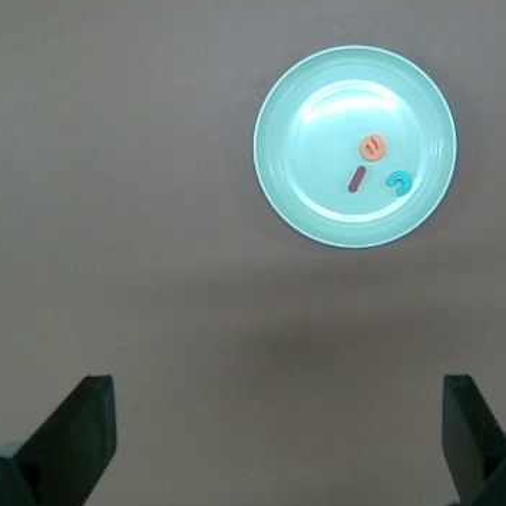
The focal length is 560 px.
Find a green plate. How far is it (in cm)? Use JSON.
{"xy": [347, 95], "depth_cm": 55.7}
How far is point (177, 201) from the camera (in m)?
0.575
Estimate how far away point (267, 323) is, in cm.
57.8
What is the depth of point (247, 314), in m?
0.578
